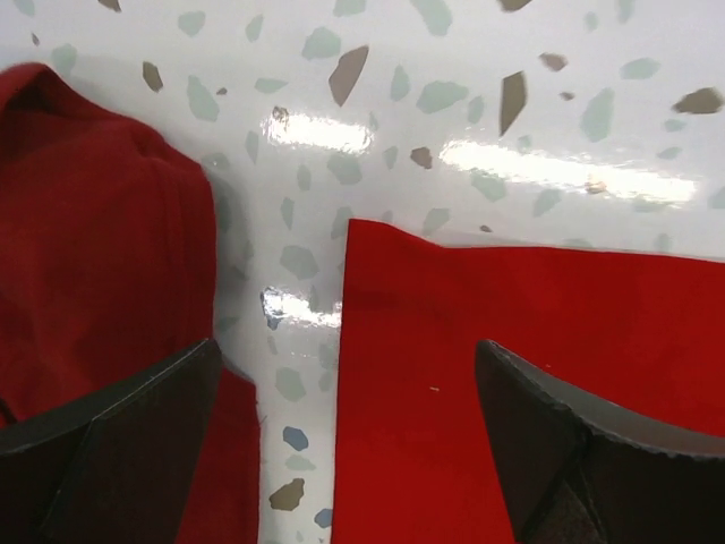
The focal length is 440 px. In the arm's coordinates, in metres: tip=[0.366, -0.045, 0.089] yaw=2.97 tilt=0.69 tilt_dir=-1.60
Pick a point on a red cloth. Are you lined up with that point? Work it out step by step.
Red cloth: at (625, 325)
Spot straight below the gripper: (368, 302)
Gap right in the image ~ 0.122 m
Gap up in the image ~ -0.007 m
Image right, in the arm's axes = (cos(yaw), sin(yaw)) = (cos(2.97), sin(2.97)) = (-0.985, 0.171)
Image up, in the arm's axes = (-sin(yaw), cos(yaw)) = (-0.171, -0.985)
Move = gap right * image right + gap up * image up = 0.122 * (-0.985, 0.171) + (-0.007) * (-0.171, -0.985) = (-0.119, 0.028) m
New position = tip + move = (0.366, -0.045) + (-0.119, 0.028) = (0.247, -0.017) m
Length of the move = sqrt((-0.119)**2 + 0.028**2) = 0.122 m
Lined up (within 0.02 m)? 0.122 >= 0.02, so no
